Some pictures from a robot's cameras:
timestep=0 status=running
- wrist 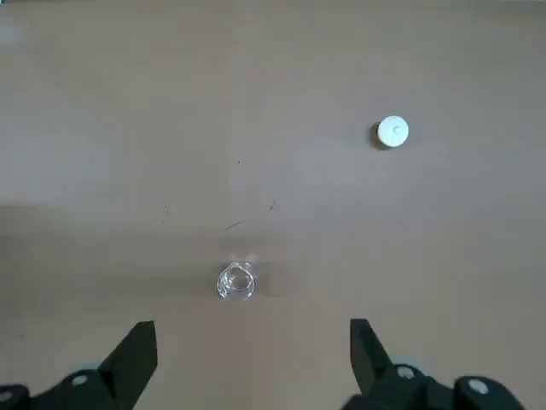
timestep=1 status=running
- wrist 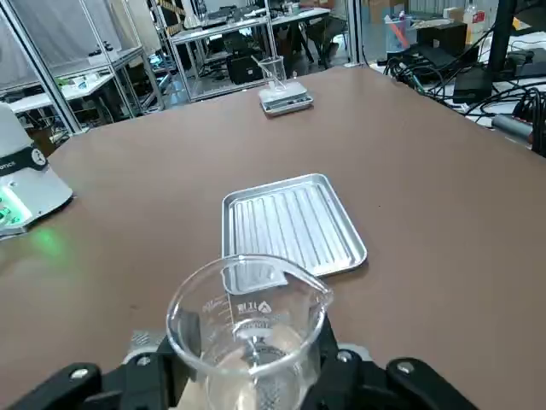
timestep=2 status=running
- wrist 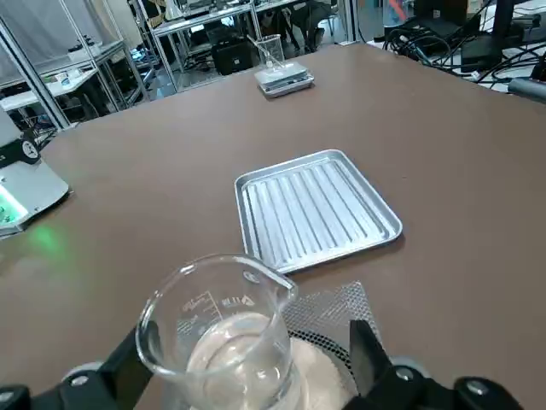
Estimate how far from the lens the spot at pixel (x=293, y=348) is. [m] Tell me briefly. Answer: 0.181 m, roughly.
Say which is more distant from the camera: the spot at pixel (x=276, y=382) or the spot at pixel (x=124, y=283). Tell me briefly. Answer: The spot at pixel (x=124, y=283) lies farther out.
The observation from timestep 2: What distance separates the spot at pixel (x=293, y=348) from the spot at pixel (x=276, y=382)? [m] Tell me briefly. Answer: About 0.038 m apart.
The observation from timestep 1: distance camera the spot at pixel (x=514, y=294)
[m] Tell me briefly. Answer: The depth is 0.360 m.
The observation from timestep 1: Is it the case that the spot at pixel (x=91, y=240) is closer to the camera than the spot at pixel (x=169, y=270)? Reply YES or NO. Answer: NO
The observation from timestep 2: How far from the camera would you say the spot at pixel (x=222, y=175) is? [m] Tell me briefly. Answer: Approximately 0.644 m.
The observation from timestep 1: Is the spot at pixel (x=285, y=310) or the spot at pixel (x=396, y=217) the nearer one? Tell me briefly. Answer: The spot at pixel (x=285, y=310) is closer.
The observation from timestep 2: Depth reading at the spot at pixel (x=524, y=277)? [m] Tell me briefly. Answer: 0.327 m.
